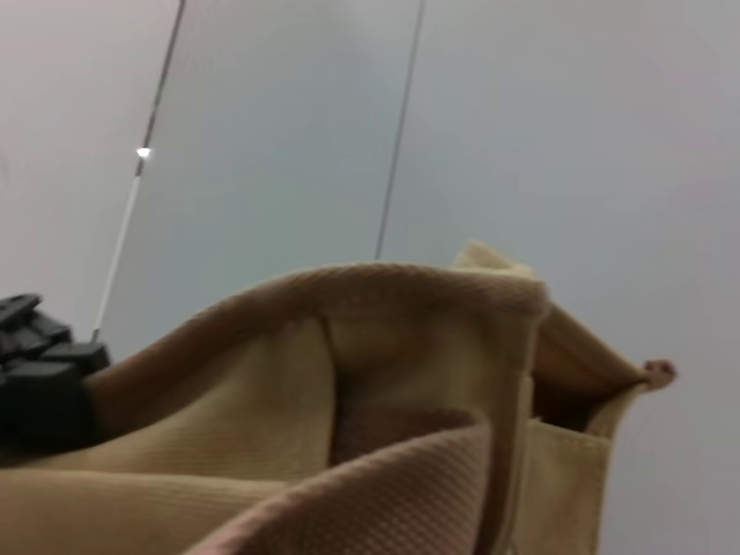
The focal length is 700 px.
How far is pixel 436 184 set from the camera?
689 millimetres

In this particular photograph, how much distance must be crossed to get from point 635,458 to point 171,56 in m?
0.80

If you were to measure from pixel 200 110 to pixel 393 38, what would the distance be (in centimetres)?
29.2

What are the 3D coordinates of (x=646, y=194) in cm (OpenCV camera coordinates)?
(21.9, -6.9, 57.3)

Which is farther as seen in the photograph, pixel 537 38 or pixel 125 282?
pixel 125 282

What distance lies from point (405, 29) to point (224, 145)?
10.51 inches

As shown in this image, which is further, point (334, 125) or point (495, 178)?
point (334, 125)

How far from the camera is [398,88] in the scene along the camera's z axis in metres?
0.75

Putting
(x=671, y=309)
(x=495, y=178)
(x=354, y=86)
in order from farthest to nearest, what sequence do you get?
1. (x=354, y=86)
2. (x=495, y=178)
3. (x=671, y=309)

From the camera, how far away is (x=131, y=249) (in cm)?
91.8

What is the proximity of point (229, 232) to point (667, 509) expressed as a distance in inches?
21.51

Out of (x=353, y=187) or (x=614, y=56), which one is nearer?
(x=614, y=56)

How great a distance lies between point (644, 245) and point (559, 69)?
0.19 m

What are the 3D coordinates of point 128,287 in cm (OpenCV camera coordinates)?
(-31.9, 1.1, 90.1)

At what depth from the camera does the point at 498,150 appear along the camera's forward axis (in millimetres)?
661

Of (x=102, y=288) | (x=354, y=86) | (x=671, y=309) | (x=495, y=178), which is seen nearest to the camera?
(x=671, y=309)

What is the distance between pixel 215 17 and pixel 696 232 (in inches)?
27.28

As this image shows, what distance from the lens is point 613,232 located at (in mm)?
580

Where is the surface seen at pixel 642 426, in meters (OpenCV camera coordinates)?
(0.198, 0.110, 0.528)

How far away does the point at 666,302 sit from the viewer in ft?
1.78

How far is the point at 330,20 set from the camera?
83.1 cm

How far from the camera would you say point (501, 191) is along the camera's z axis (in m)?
0.65

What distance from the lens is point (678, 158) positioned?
0.57m
